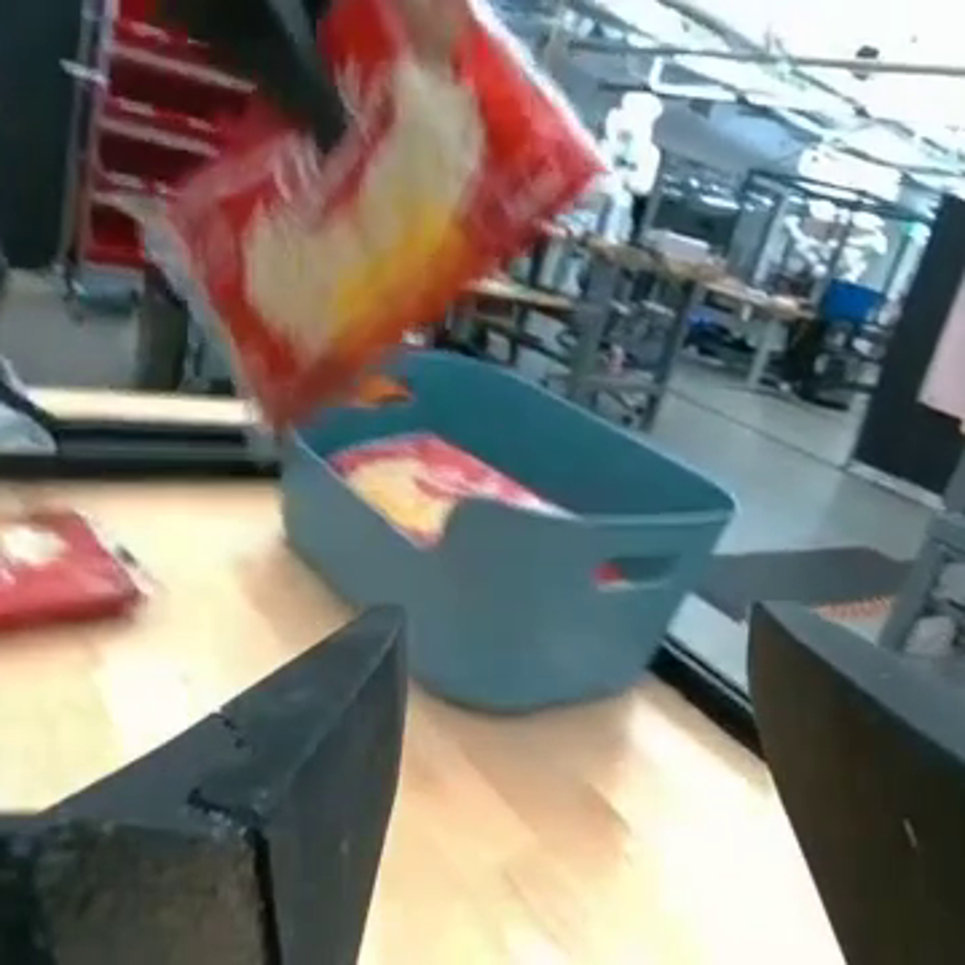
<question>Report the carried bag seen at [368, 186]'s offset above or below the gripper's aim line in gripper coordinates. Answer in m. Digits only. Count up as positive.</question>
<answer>0.048</answer>
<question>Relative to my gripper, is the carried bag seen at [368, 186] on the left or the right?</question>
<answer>left</answer>
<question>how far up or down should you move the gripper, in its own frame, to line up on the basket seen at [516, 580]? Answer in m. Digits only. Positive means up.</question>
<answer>-0.121</answer>
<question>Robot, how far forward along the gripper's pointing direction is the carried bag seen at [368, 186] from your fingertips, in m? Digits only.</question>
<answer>0.188</answer>
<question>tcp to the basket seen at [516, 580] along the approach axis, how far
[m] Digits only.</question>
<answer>0.255</answer>
